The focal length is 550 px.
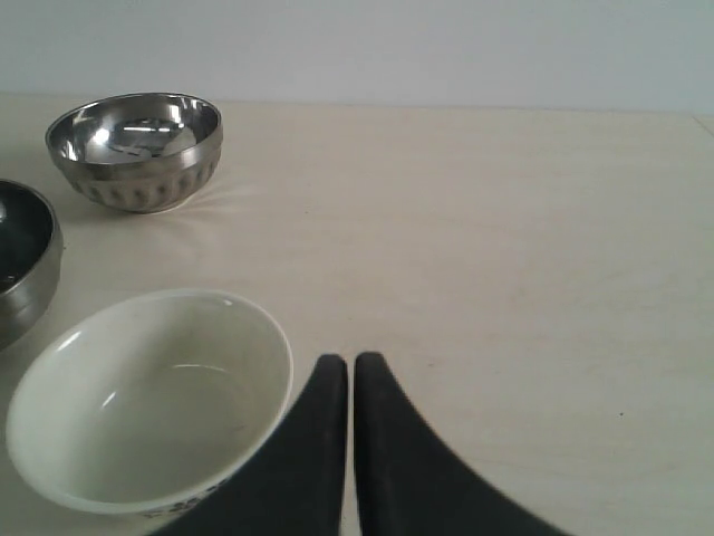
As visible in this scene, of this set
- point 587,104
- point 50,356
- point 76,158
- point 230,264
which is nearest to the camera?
point 50,356

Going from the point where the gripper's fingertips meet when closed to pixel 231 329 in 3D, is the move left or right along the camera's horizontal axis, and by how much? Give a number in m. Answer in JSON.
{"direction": "left", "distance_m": 0.067}

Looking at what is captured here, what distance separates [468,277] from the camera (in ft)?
1.326

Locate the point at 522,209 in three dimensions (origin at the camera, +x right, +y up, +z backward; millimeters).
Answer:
(145, 32, -478)

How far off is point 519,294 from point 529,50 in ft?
1.070

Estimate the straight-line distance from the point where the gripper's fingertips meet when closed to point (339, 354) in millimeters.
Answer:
228

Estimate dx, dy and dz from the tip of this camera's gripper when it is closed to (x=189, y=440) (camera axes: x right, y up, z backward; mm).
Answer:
(-87, -71, -171)

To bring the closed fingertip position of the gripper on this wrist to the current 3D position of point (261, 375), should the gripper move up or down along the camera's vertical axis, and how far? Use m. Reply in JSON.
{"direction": "down", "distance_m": 0.037}

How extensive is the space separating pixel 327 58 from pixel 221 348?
402 mm

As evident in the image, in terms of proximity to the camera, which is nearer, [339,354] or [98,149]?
[339,354]

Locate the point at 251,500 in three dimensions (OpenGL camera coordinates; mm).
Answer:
(-12, -30, -65)

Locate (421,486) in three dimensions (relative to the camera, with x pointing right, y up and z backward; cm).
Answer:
(0.8, -3.0, -6.9)

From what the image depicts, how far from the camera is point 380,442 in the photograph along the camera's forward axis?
0.081 m

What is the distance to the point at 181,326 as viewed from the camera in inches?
12.13

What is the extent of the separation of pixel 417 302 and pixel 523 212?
0.152 meters

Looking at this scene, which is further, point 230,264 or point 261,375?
point 230,264

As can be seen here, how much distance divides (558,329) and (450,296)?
0.241ft

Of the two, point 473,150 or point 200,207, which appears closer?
point 200,207

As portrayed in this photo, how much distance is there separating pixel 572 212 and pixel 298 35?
1.115ft

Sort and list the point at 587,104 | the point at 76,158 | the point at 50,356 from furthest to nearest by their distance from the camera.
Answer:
1. the point at 587,104
2. the point at 76,158
3. the point at 50,356

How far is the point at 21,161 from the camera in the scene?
0.533 metres

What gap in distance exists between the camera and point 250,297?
1.266ft

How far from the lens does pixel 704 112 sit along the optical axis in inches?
24.88

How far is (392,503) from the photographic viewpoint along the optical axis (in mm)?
65

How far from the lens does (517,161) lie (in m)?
0.547

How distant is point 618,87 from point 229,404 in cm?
54.6

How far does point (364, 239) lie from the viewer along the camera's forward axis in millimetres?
440
